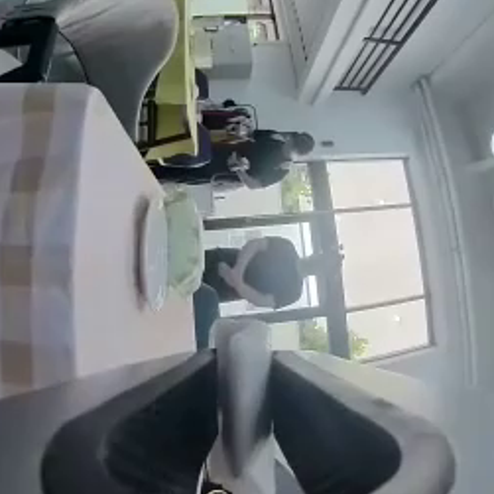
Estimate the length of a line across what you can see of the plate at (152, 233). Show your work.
Physical span ≈ 14.4 cm
Opposite edges: (152, 199), (152, 308)
Span in pixels = 308 - 199 = 109 px
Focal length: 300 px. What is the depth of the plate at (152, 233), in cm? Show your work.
Depth = focal length * physical span / span in pixels = 300 * 14.4 / 109 = 39.6 cm
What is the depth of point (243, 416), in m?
0.085
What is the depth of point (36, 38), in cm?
34.4
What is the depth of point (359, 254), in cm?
446.4
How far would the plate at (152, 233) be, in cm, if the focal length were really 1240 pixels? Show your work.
Depth = focal length * physical span / span in pixels = 1240 * 14.4 / 109 = 163.8 cm
